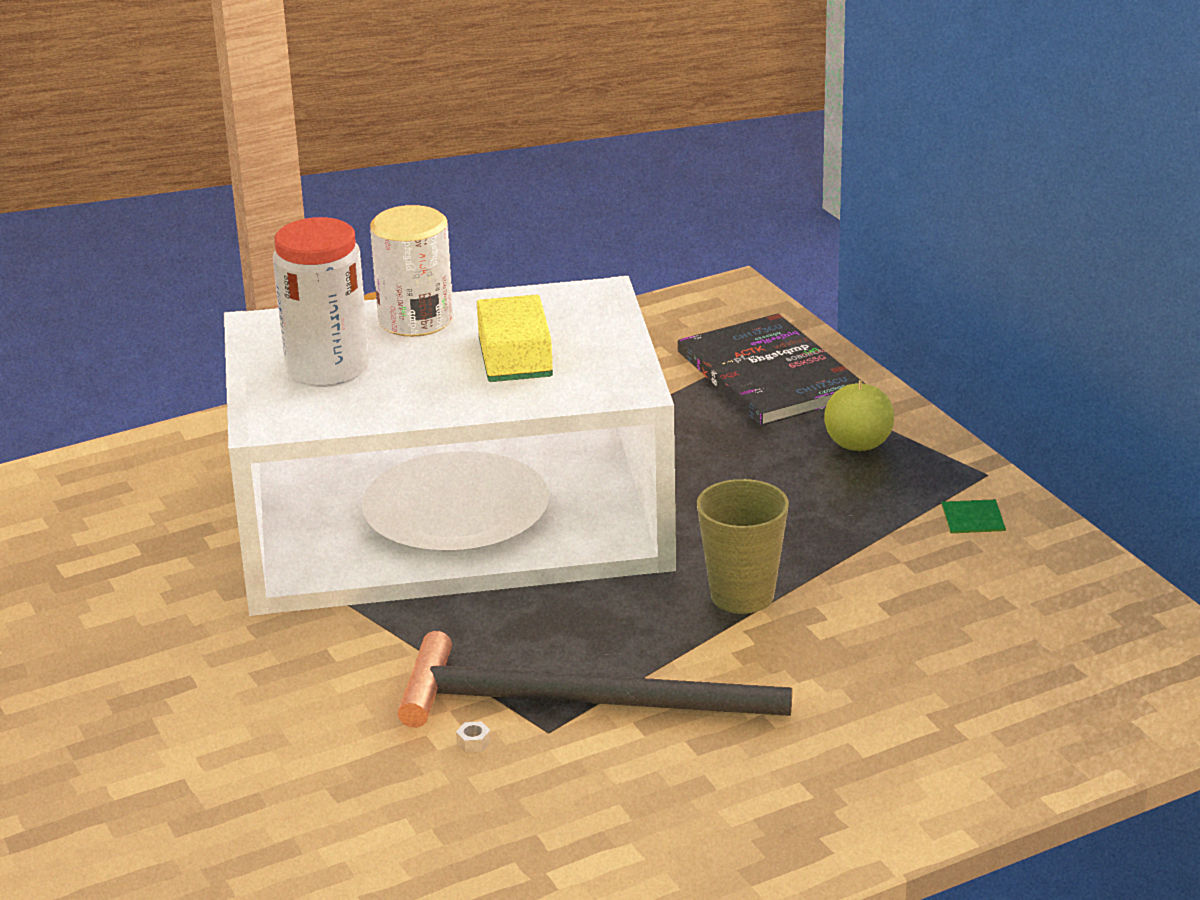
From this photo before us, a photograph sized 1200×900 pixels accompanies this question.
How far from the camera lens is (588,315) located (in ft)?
7.94

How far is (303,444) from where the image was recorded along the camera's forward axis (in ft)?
7.30

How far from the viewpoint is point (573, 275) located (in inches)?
195.45

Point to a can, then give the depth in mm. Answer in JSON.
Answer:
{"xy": [412, 270], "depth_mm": 2350}

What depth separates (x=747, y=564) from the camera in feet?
7.39

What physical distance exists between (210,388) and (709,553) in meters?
2.49

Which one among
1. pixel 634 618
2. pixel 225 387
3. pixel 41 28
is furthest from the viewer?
pixel 41 28

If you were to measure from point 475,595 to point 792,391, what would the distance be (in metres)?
0.48

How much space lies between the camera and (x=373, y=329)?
2.41 metres

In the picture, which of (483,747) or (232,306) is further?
(232,306)

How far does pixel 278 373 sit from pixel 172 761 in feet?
1.34

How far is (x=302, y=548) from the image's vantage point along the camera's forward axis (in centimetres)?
237.4

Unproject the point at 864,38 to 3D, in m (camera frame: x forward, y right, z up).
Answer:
(2.807, 0.303, 0.471)

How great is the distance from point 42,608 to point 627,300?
0.64 m

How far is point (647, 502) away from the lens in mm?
2377

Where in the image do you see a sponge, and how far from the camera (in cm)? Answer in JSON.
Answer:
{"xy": [514, 338], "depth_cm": 229.5}

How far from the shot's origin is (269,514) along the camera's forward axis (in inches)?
95.63

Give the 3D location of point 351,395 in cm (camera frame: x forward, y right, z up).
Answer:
(229.4, -23.2, 5.1)

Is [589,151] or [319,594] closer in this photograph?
[319,594]
